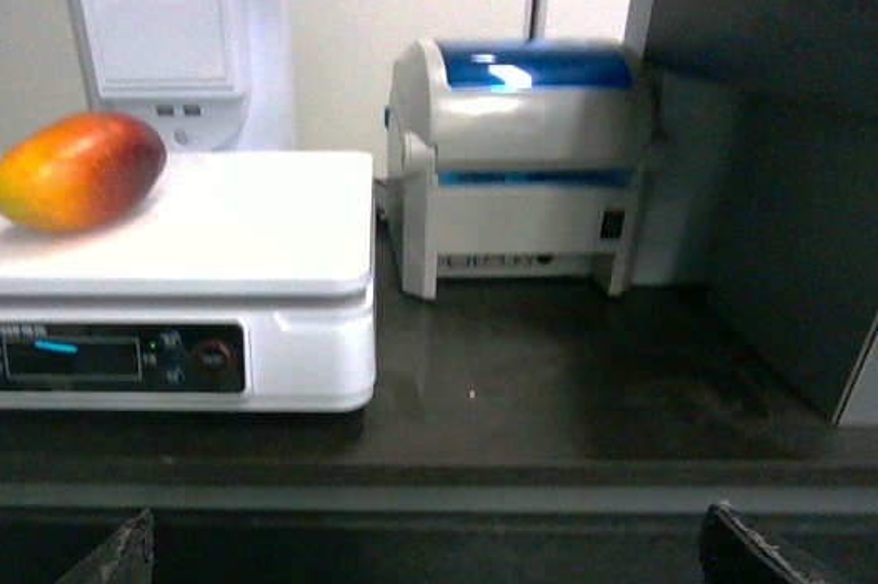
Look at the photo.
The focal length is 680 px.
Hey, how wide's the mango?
2.3 inches
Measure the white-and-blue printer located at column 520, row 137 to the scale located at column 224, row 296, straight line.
9.7 inches
